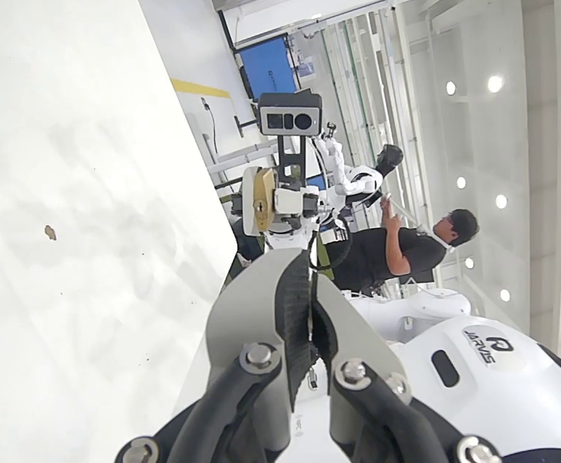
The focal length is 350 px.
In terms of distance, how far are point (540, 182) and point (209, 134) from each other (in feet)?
12.24

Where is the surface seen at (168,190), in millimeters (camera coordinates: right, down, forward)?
(-189, -69, 629)

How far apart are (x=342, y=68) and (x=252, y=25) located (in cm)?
184.6

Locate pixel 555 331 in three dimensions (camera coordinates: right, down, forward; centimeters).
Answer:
(344.8, 120.8, 381.4)

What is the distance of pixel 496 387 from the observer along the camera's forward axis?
363 mm

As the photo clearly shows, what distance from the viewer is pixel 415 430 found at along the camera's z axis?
0.07 m

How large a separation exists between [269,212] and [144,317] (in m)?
0.24

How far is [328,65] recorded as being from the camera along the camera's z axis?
19.354 feet

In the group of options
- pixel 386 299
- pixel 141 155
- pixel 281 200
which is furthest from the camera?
pixel 386 299

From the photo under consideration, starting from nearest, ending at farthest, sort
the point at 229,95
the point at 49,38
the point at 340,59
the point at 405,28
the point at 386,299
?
the point at 49,38, the point at 386,299, the point at 229,95, the point at 405,28, the point at 340,59

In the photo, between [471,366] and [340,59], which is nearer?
[471,366]

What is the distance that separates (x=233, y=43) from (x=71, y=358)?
17.176ft

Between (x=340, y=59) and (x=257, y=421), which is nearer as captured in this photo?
(x=257, y=421)

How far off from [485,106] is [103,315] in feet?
17.73

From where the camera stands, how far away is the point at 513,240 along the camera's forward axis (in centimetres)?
453.8

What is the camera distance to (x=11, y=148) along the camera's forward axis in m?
0.33

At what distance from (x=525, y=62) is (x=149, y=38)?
14.376 feet

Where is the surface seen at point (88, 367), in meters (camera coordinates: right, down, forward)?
(-0.176, 0.124, 0.319)

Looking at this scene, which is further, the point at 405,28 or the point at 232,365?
the point at 405,28

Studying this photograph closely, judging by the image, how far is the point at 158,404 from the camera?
0.39 metres

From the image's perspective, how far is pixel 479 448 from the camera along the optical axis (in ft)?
0.21

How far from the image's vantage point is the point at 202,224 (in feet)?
2.39

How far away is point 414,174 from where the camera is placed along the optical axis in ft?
19.49
